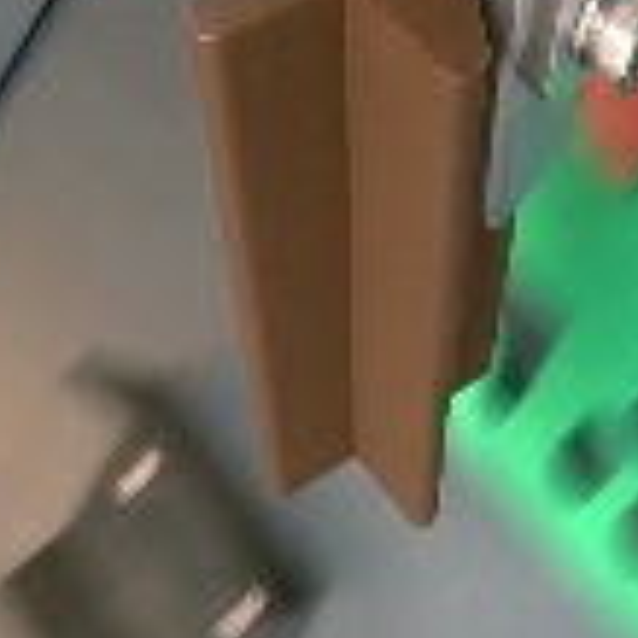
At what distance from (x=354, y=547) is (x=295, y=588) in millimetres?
36

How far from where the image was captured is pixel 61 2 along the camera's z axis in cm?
53.0

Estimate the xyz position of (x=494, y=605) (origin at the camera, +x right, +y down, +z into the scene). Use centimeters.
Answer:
(7.9, 9.6, 41.2)

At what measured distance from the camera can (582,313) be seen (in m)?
0.363

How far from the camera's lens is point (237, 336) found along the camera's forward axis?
1.540 ft

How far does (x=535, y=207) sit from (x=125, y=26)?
258 millimetres

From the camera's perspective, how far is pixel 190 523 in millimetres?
458

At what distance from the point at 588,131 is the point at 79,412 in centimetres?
28.7

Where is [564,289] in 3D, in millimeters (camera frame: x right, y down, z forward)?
(100, -9, 367)

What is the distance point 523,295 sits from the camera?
1.362 ft

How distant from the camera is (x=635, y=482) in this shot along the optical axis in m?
0.350

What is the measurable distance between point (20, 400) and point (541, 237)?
0.965ft

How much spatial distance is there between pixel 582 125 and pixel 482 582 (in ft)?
0.522

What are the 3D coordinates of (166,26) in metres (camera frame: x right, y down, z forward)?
(-0.084, -0.122, 0.504)

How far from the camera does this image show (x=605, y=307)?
360 millimetres

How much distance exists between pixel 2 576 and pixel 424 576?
22.9 centimetres

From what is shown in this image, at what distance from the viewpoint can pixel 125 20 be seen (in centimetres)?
51.3

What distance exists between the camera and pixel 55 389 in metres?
0.503
